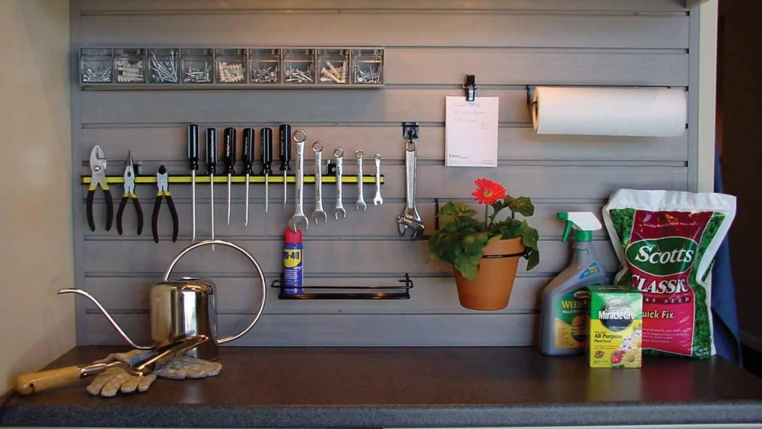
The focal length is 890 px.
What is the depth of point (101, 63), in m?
1.661
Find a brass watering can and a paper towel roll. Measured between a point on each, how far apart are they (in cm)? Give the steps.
Brass watering can: pixel (186, 307), depth ~ 156.6 cm
Paper towel roll: pixel (609, 111), depth ~ 160.2 cm
Difference across the image ~ 83.4 cm
Depth difference = 160.2 - 156.6 = 3.6 cm
Total distance = sqrt(difference across the image**2 + depth difference**2) = sqrt(83.4**2 + 3.6**2) = 83.5 cm
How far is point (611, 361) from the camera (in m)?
1.568
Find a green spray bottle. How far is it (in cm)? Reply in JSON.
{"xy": [571, 291], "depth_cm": 165.5}
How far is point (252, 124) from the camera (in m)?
1.700
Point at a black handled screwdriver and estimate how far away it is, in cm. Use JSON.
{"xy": [193, 169], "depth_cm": 167.6}
